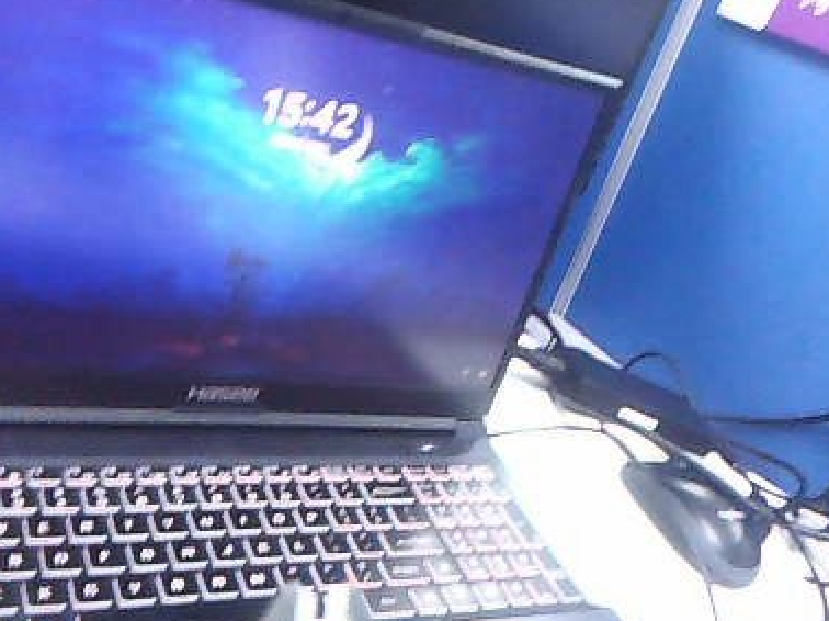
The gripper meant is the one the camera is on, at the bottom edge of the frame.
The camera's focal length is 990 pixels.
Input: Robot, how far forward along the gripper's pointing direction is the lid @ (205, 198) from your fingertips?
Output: 35.3 centimeters
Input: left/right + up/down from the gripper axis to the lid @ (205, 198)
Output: Left 9.7 centimeters and down 15.3 centimeters
